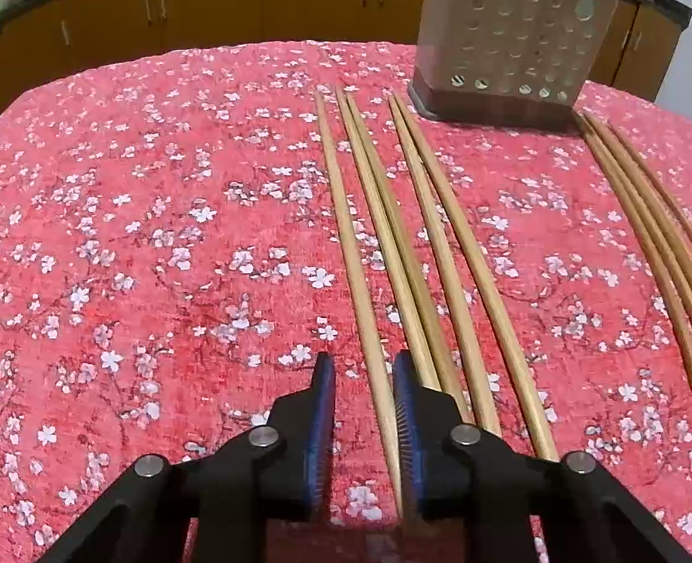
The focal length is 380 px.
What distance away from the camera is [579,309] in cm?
15.0

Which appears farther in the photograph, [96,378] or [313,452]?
[96,378]

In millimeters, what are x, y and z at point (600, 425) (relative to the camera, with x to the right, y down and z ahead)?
(99, 58, 118)

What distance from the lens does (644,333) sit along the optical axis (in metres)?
0.14

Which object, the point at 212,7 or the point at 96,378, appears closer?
the point at 96,378

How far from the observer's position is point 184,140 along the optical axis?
0.22 m

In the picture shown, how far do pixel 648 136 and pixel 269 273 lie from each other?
0.40 meters

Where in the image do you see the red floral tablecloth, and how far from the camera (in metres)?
(119,237), 0.166 metres

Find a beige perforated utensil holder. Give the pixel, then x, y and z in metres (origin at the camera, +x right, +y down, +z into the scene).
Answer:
[520, 29], at (0.110, -0.161, 0.184)

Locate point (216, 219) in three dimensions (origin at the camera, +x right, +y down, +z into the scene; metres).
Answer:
(-0.063, -0.030, 0.175)

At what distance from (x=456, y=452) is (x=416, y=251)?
0.11 m

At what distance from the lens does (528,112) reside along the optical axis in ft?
0.79

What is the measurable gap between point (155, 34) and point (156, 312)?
1396mm

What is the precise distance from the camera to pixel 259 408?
12.3cm

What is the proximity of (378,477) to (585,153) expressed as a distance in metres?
0.27

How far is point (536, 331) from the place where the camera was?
145 mm

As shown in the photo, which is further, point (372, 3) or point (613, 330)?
point (372, 3)

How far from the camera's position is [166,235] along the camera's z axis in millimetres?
167

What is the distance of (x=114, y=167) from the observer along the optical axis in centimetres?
20.1
